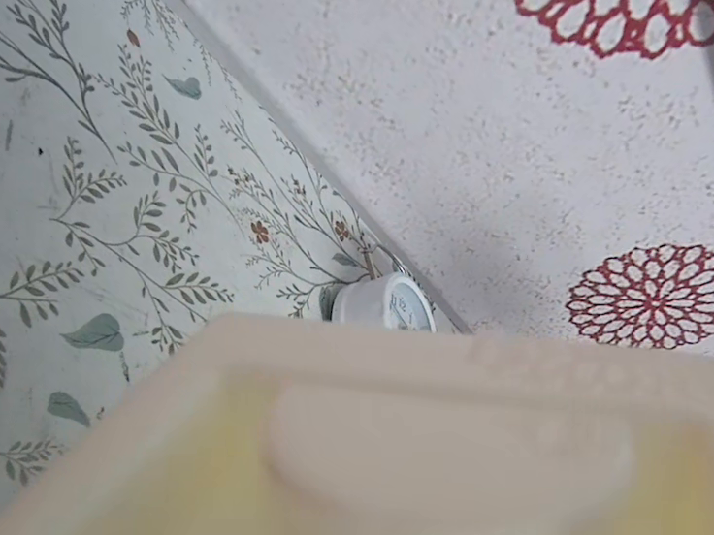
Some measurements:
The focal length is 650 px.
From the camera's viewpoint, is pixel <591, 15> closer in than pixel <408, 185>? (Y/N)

Y

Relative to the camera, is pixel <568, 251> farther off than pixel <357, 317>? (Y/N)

Y

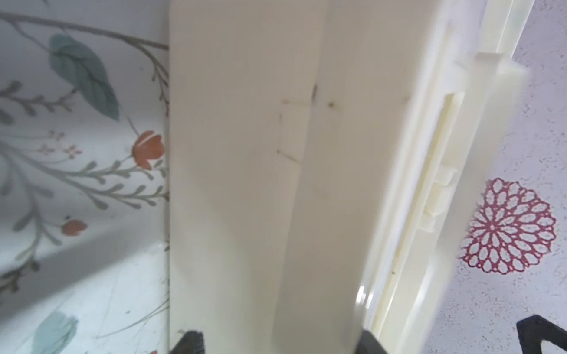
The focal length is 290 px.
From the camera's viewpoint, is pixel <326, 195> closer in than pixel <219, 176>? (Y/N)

Y

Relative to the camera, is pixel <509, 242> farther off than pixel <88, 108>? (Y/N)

Y

